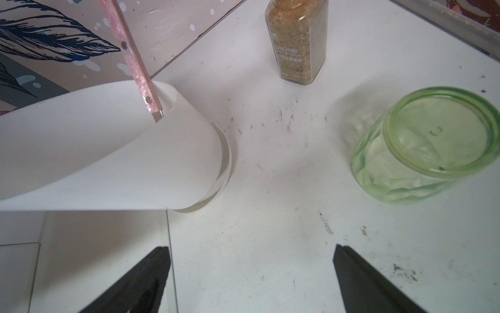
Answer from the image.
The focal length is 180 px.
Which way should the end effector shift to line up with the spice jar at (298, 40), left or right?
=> Right
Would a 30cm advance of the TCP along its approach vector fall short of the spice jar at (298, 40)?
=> No
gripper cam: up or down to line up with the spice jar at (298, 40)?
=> Up
